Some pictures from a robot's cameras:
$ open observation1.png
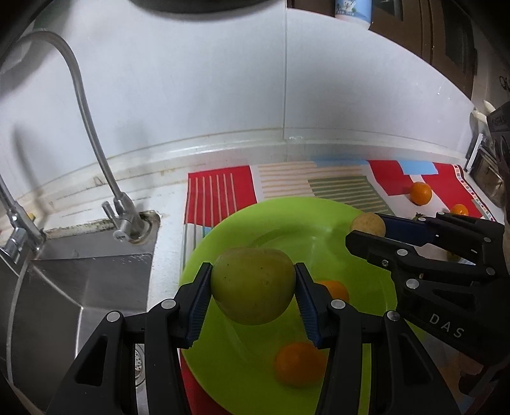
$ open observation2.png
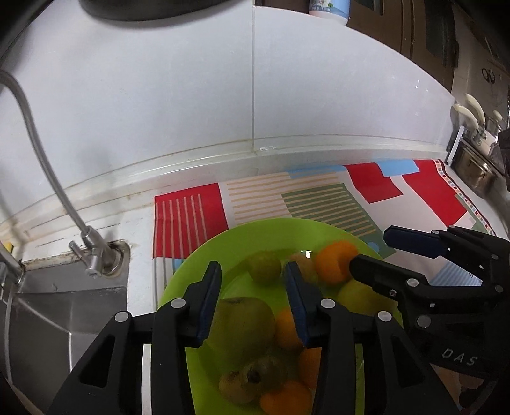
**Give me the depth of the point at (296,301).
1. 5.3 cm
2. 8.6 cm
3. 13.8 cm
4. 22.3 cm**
2. 8.6 cm

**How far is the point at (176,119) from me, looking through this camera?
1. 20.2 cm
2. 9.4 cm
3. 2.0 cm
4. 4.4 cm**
1. 20.2 cm

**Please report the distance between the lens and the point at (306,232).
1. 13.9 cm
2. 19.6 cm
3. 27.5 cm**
2. 19.6 cm

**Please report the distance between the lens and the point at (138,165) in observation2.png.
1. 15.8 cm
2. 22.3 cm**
2. 22.3 cm

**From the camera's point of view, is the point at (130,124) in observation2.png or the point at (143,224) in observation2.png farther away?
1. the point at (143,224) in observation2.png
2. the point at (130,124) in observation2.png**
1. the point at (143,224) in observation2.png

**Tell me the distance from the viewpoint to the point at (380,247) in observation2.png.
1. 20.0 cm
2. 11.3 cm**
1. 20.0 cm

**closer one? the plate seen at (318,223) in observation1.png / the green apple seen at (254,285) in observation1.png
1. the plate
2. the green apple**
2. the green apple

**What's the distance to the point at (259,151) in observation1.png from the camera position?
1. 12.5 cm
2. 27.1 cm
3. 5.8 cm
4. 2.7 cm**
2. 27.1 cm

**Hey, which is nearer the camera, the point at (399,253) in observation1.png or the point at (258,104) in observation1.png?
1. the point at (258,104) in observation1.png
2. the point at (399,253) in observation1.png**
2. the point at (399,253) in observation1.png

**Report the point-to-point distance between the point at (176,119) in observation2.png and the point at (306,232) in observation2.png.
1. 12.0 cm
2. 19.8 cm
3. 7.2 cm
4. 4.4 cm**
2. 19.8 cm

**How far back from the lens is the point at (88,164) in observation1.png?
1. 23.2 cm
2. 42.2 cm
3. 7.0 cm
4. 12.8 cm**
1. 23.2 cm

